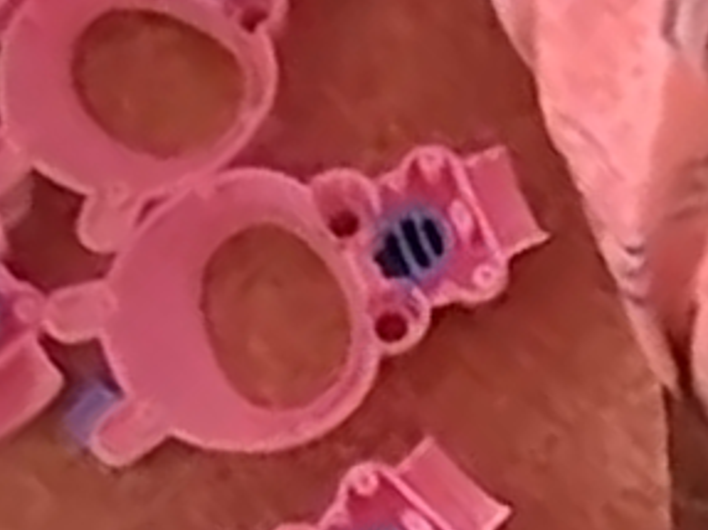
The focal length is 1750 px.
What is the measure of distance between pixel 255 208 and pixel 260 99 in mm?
25

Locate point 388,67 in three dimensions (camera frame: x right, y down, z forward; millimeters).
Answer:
(8, -47, 413)

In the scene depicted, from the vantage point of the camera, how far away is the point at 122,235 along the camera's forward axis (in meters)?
0.38

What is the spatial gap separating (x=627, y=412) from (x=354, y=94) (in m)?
0.10

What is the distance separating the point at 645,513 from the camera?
381mm

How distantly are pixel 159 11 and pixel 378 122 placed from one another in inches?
2.32

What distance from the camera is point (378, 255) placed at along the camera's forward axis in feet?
1.28

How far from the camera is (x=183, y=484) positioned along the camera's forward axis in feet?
1.30

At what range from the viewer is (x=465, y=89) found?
407mm

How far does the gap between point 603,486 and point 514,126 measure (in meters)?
0.09

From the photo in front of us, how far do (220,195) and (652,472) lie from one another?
11.3 centimetres

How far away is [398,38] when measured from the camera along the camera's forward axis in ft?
1.36

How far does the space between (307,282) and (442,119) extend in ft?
0.16

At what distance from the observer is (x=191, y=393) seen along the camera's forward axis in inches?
14.88

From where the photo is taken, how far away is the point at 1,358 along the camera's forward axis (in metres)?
0.39

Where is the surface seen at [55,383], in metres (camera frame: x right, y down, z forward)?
(-0.065, 0.026, 0.391)

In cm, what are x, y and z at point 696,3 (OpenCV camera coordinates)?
(5.9, -4.5, 29.4)

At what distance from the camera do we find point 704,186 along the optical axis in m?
0.35
